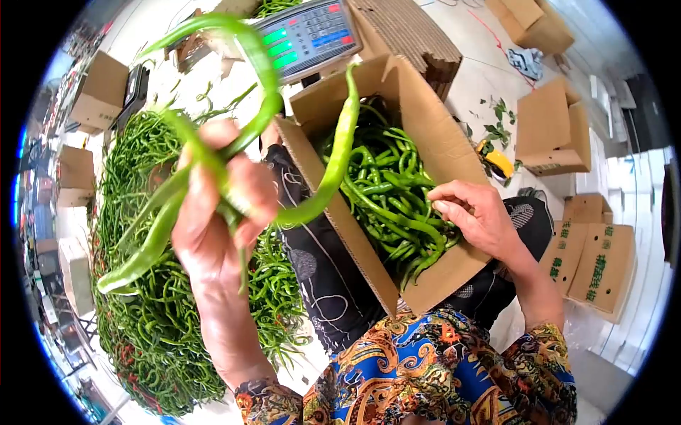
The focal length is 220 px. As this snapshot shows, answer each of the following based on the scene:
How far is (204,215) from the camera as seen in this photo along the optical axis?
11.0 cm

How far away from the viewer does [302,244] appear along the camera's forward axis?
1.051 ft

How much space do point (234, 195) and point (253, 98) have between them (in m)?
0.740

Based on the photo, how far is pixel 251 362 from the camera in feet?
0.719

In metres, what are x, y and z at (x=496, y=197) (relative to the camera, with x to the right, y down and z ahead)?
(0.173, -0.020, 0.208)

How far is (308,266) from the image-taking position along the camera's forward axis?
32.0cm

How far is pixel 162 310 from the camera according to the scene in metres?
0.435

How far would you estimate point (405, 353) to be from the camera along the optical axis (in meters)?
0.276

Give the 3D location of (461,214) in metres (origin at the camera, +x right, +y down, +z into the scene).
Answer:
(0.137, -0.001, 0.236)

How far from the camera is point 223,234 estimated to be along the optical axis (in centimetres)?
14.5

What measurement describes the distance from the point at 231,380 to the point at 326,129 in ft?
1.541

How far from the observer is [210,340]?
20.6 cm

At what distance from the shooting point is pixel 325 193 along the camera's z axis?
0.544 feet

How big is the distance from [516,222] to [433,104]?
0.245 m

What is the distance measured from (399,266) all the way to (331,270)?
0.508 feet

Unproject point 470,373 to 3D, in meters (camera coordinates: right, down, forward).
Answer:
(0.152, 0.196, 0.181)
